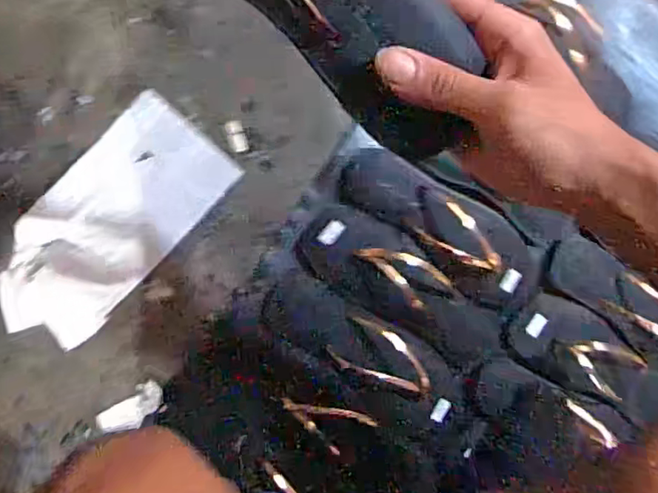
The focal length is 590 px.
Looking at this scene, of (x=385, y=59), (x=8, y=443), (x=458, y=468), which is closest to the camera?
(x=385, y=59)

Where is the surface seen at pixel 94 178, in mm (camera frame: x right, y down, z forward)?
(-228, -66, 575)

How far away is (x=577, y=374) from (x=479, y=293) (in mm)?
140

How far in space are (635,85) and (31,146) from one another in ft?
2.25

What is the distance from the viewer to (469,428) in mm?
645

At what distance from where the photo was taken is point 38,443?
0.57 m

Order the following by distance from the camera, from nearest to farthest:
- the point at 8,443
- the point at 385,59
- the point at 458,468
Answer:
the point at 385,59, the point at 8,443, the point at 458,468

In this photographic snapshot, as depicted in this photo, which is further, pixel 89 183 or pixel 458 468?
pixel 458 468

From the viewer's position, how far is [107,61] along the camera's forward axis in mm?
584

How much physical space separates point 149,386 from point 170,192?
0.657ft

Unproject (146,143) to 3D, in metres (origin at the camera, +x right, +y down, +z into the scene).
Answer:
(-0.181, -0.103, 0.586)

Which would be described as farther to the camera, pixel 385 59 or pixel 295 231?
pixel 295 231

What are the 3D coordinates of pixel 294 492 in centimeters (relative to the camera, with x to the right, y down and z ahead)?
(-3.4, 24.9, 59.7)

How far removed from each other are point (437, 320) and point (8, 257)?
43.3cm

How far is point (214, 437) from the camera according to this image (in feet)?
2.00

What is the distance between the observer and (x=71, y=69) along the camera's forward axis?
57.5 centimetres

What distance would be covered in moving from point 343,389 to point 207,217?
231 mm

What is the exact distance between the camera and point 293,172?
62.2 cm

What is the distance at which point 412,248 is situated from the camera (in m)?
0.63

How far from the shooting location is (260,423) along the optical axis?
61.7 centimetres

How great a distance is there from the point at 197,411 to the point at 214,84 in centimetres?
33.7

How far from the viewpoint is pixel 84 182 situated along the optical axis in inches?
22.54

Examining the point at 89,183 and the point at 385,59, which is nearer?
the point at 385,59
